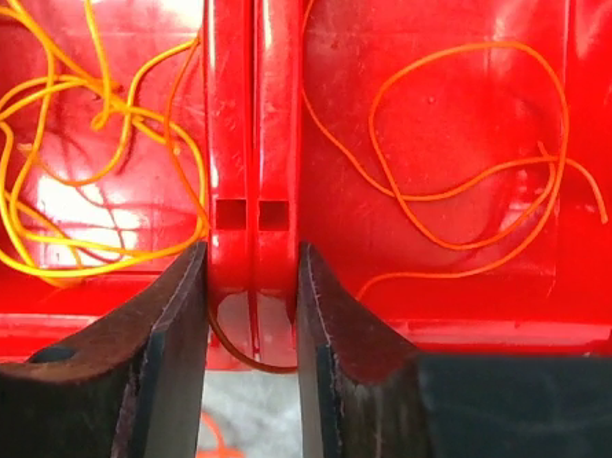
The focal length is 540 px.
Question: I want the depth gap: how far behind the surface at column 384, row 367 is the surface at column 509, row 257, in mm? Digits only.
Answer: 131

Question: The surface at column 245, row 381 closer than 400 mm to the lens? (yes/no)
Answer: Yes.

Question: The surface at column 322, row 139: how much farther than the surface at column 281, row 112, in mm? Digits only.
Answer: 70

